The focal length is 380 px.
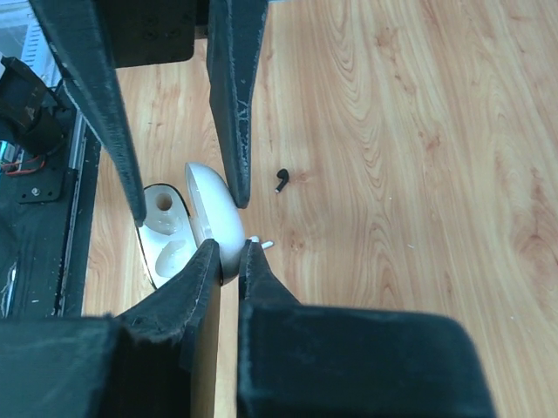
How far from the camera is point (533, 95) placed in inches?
20.87

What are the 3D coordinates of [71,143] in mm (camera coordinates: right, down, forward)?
(-311, -99, 532)

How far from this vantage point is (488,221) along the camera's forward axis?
0.472 meters

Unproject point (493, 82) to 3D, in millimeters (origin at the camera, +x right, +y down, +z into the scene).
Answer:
(292, -174, 541)

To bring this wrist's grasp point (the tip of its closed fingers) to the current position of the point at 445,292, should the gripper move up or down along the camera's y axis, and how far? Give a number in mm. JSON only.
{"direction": "down", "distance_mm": 78}

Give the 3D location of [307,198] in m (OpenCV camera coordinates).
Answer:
(0.035, -0.013, 0.491)

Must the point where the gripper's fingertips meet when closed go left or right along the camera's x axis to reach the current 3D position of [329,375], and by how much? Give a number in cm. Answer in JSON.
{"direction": "right", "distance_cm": 2.5}

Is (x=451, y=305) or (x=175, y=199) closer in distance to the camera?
(x=175, y=199)

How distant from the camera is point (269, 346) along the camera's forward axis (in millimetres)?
32

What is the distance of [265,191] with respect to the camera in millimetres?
497

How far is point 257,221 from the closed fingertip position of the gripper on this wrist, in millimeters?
335

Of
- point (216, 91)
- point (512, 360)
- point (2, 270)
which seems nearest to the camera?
point (216, 91)

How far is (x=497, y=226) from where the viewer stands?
18.48 inches

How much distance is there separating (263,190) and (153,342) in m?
0.458

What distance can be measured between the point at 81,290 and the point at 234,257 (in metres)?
0.427

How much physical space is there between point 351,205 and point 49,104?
1.564ft

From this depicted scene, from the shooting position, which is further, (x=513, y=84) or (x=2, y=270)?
(x=513, y=84)

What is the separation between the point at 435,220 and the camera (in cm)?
47.5

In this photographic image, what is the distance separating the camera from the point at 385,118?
528 millimetres

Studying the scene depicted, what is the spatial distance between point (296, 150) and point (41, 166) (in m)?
0.370

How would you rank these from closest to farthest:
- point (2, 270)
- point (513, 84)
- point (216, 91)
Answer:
point (216, 91) < point (2, 270) < point (513, 84)

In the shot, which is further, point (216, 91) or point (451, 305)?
point (451, 305)

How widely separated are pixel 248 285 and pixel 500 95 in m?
0.560

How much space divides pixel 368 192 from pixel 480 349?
21.3 centimetres

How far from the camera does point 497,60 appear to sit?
553 mm

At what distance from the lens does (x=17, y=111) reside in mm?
420

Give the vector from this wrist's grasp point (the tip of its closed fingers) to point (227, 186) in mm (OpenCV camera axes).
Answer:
(0, -26, 3)
